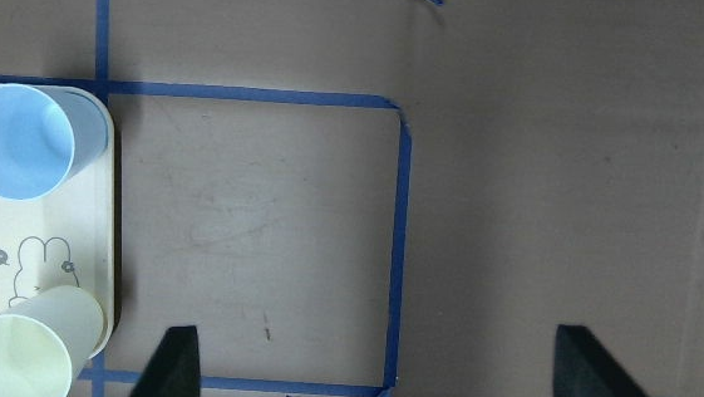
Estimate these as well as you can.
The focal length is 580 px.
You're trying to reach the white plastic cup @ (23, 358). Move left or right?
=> Left, judging by the image.
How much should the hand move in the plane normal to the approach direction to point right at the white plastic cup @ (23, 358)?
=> It's 9.5 in to the left and 5.4 in down in the gripper's frame.
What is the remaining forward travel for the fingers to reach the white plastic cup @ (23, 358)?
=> 9.9 in from the fingertips.
